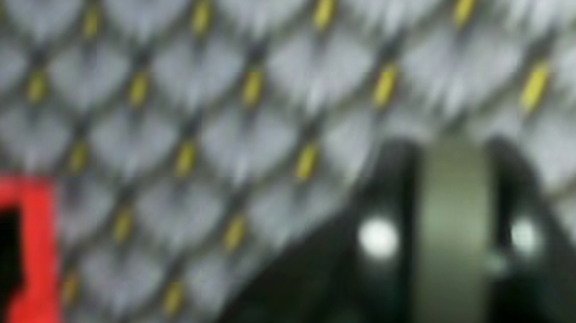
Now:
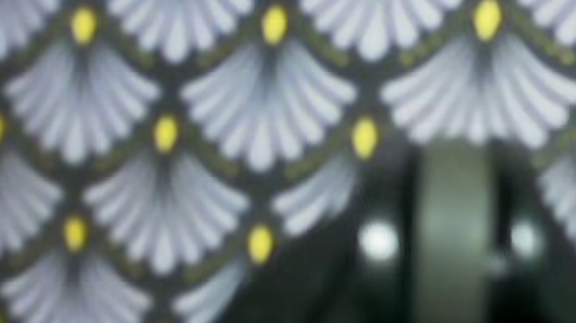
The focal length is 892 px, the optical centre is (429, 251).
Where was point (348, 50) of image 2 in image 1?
out of view
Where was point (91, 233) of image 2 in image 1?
hidden
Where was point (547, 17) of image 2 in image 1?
out of view
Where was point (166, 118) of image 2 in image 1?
out of view
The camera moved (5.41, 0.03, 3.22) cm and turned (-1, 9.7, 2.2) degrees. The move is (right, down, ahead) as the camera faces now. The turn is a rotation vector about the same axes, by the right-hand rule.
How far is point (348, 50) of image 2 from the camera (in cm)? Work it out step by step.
In image 1: out of view, so can't triangulate
Depth ≈ 15.3 cm
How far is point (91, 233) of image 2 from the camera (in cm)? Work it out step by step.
In image 1: hidden, so can't triangulate
Depth ≈ 16.9 cm
